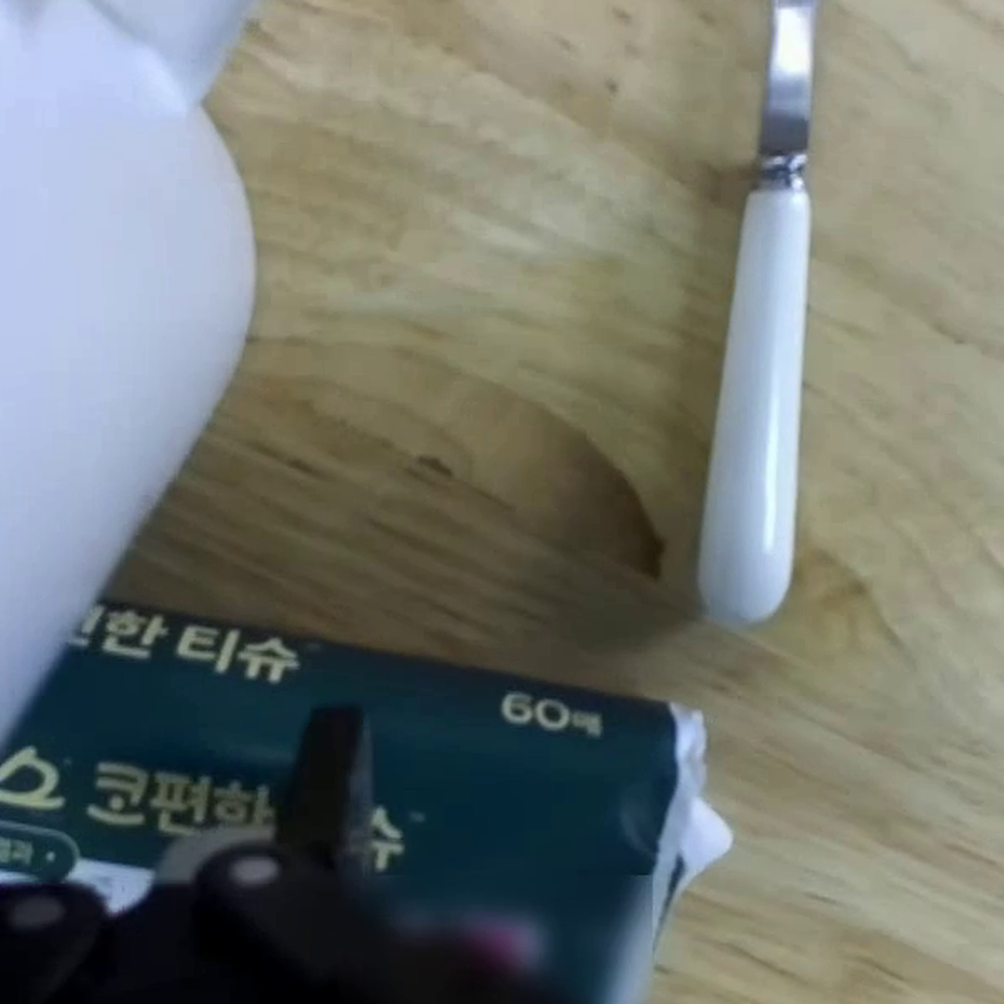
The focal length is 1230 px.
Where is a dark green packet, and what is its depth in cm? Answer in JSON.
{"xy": [541, 834], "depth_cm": 17.1}
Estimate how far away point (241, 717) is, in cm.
16.9
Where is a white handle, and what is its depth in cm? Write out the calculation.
Position in the image: (748, 516)
Edges: (740, 624), (776, 190)
Span in the image = √((776 − 740)² + (624 − 190)²) = 435 px
Physical span ≈ 6.1 cm
Depth = focal length × physical span ÷ span in the image = 1230 × 6.1 ÷ 435 = 17.2 cm
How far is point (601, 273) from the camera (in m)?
0.171
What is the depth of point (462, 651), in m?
0.191
